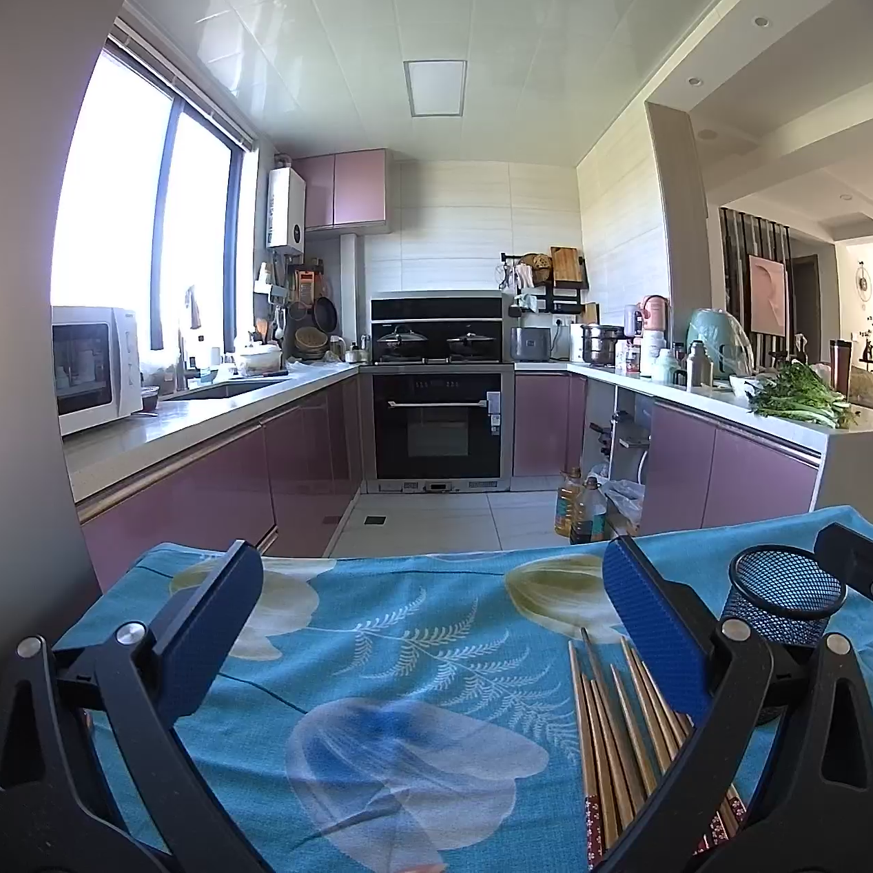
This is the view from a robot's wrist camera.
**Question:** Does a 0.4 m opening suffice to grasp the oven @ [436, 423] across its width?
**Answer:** No

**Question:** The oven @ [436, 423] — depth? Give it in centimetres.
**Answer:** Looking through the camera, the oven @ [436, 423] is about 251.9 cm away.

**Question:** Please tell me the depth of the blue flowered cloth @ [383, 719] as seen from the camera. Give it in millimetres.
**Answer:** The camera is separated from the blue flowered cloth @ [383, 719] by 218 mm.

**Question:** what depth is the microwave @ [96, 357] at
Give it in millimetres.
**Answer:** The camera sees the microwave @ [96, 357] at a depth of 649 mm.

